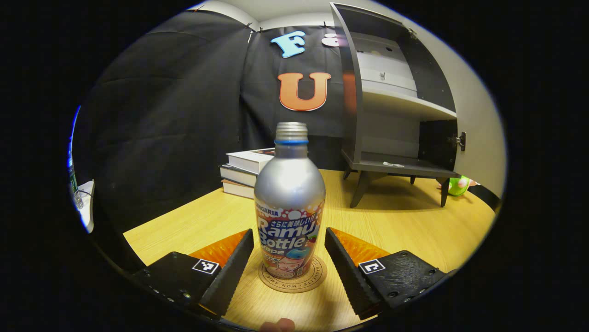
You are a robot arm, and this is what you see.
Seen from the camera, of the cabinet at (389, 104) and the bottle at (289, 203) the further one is the cabinet.
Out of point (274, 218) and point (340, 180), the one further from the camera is point (340, 180).
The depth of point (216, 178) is 0.731 meters.
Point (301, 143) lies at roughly 0.110 meters from the camera.
